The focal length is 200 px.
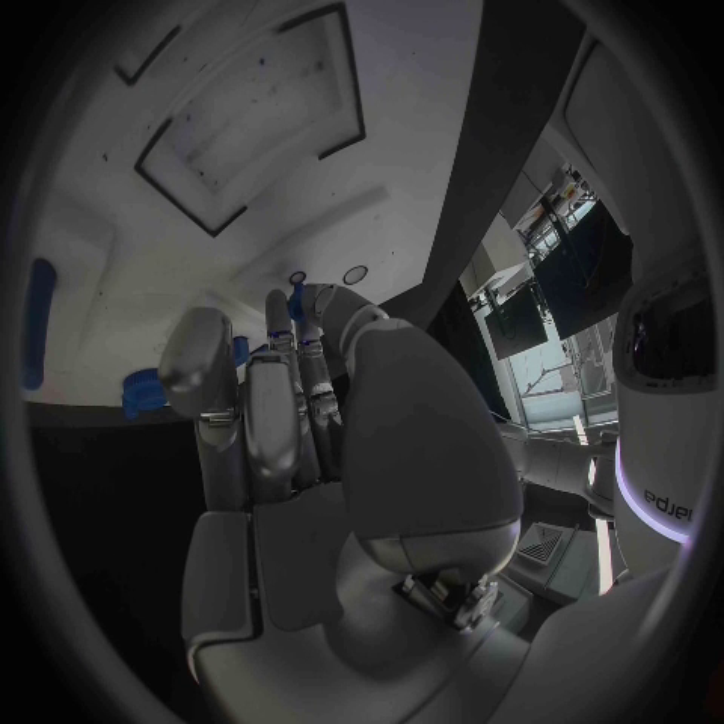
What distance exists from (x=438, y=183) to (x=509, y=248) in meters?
1.637

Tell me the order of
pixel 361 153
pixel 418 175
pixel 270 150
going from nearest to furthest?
1. pixel 270 150
2. pixel 361 153
3. pixel 418 175

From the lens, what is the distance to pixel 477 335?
1391 mm

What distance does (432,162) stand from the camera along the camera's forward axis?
0.090 meters

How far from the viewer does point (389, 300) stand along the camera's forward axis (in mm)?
264

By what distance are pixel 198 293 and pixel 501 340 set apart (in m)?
1.871

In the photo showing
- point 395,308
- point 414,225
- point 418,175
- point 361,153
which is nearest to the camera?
point 361,153

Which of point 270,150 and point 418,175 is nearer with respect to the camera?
point 270,150

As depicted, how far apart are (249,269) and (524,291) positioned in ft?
5.536

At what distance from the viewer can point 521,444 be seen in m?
0.396

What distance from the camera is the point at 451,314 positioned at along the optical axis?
4.655 ft

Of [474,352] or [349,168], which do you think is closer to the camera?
[349,168]

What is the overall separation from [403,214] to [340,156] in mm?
66

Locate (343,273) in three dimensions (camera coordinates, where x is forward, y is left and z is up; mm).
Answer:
(156, 11, 55)

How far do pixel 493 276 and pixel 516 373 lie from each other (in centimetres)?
211.8

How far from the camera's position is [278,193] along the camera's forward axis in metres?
0.077

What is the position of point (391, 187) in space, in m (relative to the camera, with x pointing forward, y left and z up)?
(0.099, -0.020, 0.079)

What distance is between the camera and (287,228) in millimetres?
97

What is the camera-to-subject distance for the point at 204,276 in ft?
0.305

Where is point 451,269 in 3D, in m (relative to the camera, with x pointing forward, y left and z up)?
(0.258, -0.134, 0.103)

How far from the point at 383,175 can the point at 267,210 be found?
0.061 m

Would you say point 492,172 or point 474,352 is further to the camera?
point 474,352

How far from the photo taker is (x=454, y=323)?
4.643ft
